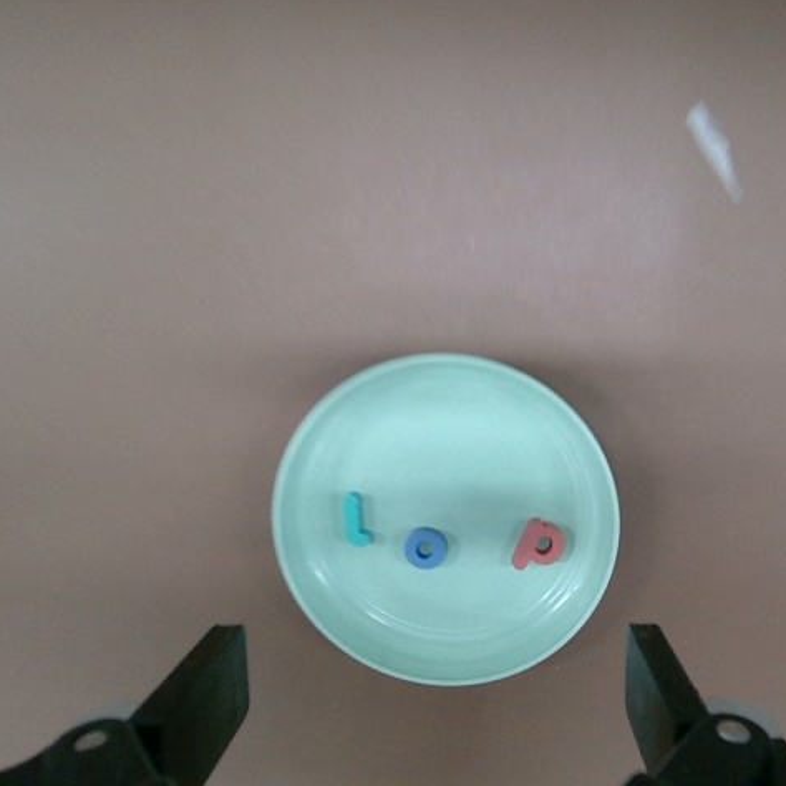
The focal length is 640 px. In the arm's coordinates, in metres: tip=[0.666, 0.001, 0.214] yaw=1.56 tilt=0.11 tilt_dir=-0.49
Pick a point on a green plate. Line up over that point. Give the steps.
Green plate: pixel (453, 445)
Spot straight below the gripper: (481, 430)
Error right in the picture ≈ -0.017 m
Error up in the picture ≈ -0.008 m
Picture right, in the arm's axes = (cos(yaw), sin(yaw)) = (cos(1.56), sin(1.56)) = (0.011, 1.000)
Picture up, in the arm's axes = (-sin(yaw), cos(yaw)) = (-1.000, 0.011)
Move = error right × picture right + error up × picture up = -0.017 × (0.011, 1.000) + (-0.008) × (-1.000, 0.011) = (0.008, -0.017) m
Target = tip + move = (0.666, 0.001) + (0.008, -0.017) = (0.674, -0.016) m
Length of the move = √(0.008² + (-0.017)²) = 0.019 m
Lined up already (within 0.02 m)? 0.019 < 0.02, so yes
